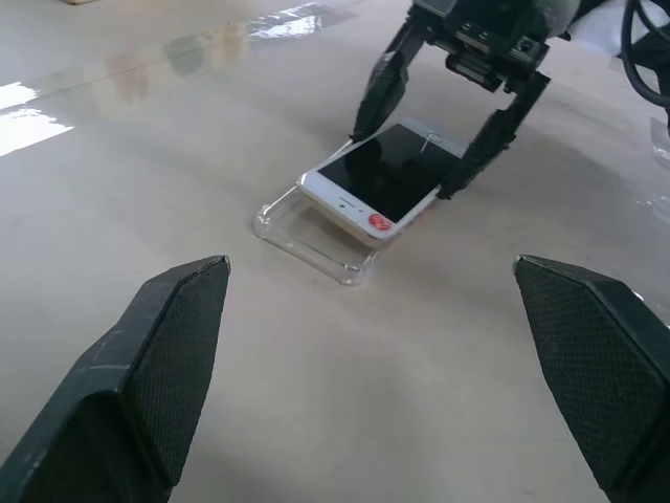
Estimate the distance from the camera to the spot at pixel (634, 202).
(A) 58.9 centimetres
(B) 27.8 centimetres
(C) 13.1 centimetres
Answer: B
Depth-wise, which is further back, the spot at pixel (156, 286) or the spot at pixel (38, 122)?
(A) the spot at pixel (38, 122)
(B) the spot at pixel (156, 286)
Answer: A
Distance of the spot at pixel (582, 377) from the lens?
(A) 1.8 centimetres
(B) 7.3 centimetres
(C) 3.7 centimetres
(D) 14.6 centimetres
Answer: B
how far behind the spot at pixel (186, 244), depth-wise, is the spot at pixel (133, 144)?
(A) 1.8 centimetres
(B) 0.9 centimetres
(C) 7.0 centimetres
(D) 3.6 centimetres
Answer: D
